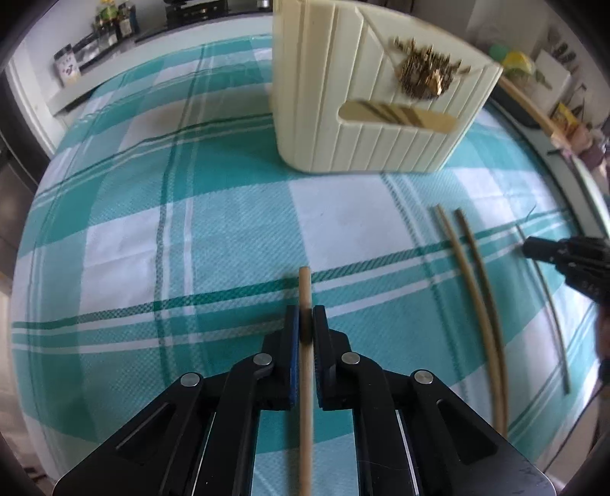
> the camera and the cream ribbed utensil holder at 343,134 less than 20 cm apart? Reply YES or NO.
YES
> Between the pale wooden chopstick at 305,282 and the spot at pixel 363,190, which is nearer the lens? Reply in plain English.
Between the spot at pixel 363,190 and the pale wooden chopstick at 305,282, the one that comes first in depth is the pale wooden chopstick at 305,282.
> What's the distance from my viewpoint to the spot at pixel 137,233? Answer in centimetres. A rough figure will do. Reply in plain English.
The estimated depth of the spot at pixel 137,233 from the camera is 14 cm.
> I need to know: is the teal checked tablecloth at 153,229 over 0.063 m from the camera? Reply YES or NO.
YES
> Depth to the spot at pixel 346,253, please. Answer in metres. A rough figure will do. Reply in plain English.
The camera sees the spot at pixel 346,253 at a depth of 0.15 m.
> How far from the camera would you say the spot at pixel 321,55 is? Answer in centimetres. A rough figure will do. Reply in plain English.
Measured from the camera, the spot at pixel 321,55 is 9 cm away.
